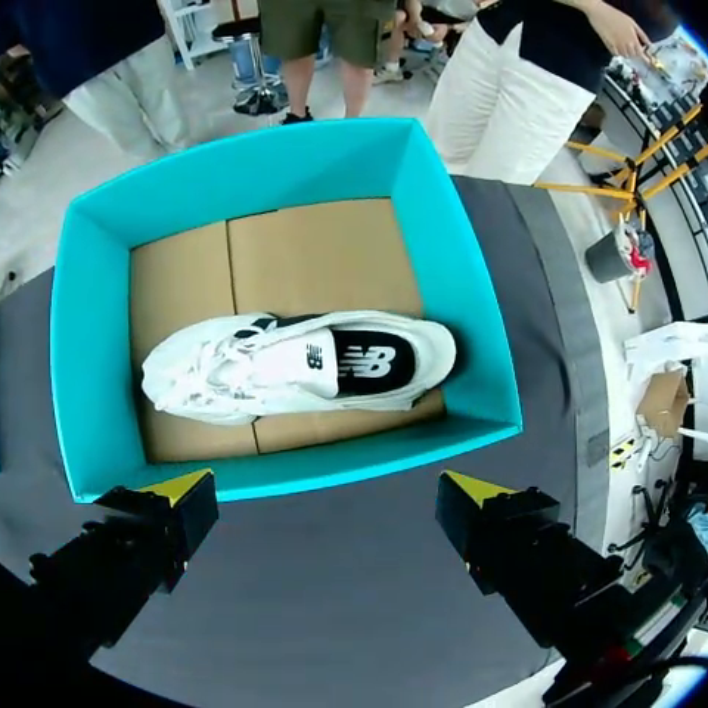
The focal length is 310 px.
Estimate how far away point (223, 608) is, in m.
0.297
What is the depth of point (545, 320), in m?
0.351
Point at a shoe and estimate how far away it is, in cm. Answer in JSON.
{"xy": [263, 370], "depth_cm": 23.6}
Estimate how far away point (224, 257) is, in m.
0.338
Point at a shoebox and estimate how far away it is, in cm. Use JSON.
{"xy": [278, 164], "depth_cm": 26.4}
